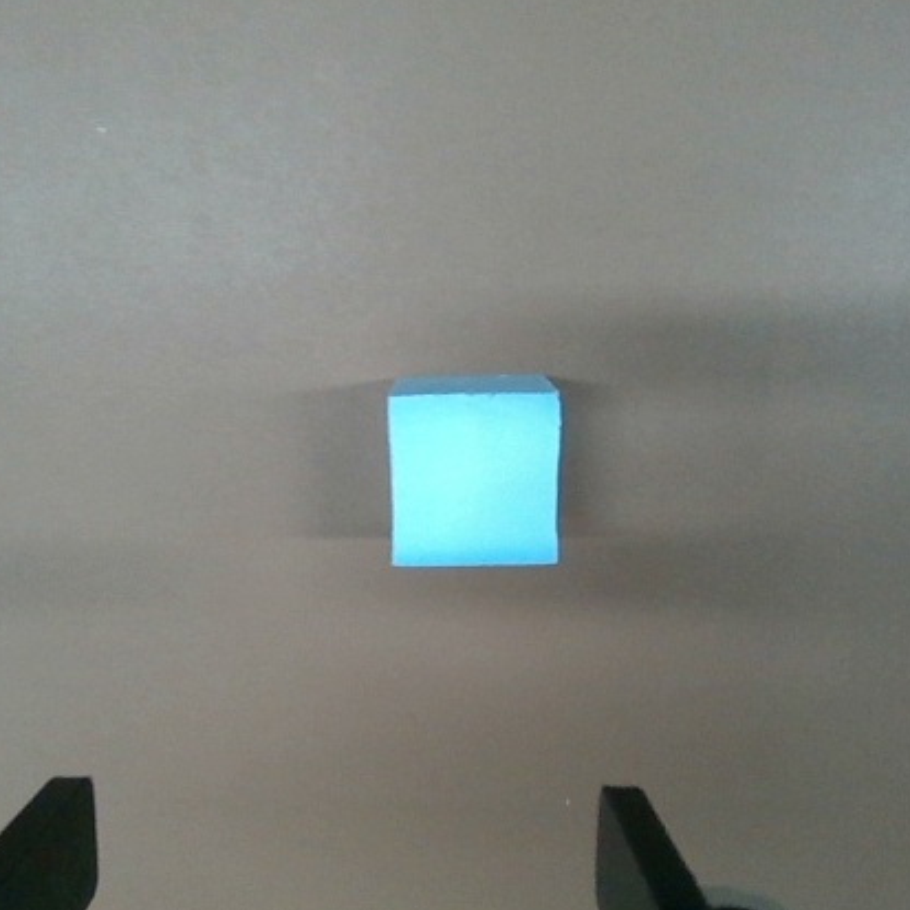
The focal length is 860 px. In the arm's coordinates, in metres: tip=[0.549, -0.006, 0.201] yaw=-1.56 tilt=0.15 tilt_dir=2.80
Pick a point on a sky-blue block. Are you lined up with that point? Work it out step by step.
Sky-blue block: pixel (474, 441)
Where the gripper would land: (401, 549)
Error right in the image: about 0.029 m
Error up in the image: about 0.054 m
Image right, in the arm's axes = (cos(yaw), sin(yaw)) = (cos(-1.56), sin(-1.56)) = (0.011, -1.000)
Image up, in the arm's axes = (-sin(yaw), cos(yaw)) = (1.000, 0.011)
Move = error right * image right + error up * image up = 0.029 * (0.011, -1.000) + 0.054 * (1.000, 0.011) = (0.054, -0.028) m
Target = tip + move = (0.549, -0.006) + (0.054, -0.028) = (0.603, -0.034) m
Distance to move = sqrt(0.054^2 + (-0.028)^2) = 0.061 m
Lined up (within 0.02 m)? 0.061 >= 0.02, so no
